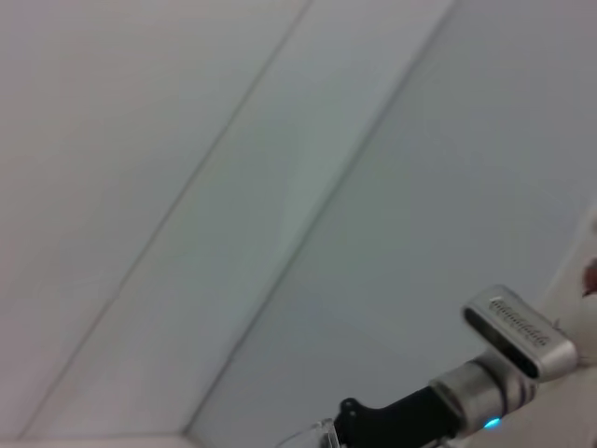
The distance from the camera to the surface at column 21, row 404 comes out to 59.8 cm.
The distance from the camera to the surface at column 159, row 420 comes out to 87.3 cm.
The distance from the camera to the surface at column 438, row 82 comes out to 101.4 cm.
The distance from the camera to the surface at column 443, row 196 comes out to 96.1 cm.
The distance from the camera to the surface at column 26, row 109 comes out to 44.1 cm.
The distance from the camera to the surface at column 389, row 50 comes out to 93.9 cm.
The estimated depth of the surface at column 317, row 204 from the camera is 99.1 cm.
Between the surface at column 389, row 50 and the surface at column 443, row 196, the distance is 25.8 cm.
